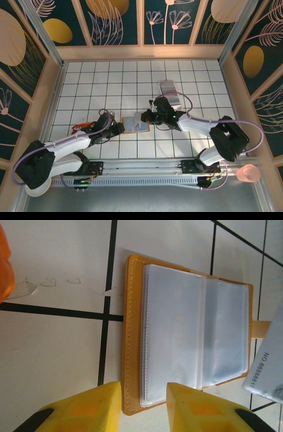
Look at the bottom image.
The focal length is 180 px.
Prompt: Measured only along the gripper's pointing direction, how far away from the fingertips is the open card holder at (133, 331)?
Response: About 0.032 m

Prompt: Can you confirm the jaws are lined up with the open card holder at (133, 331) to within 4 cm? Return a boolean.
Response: True

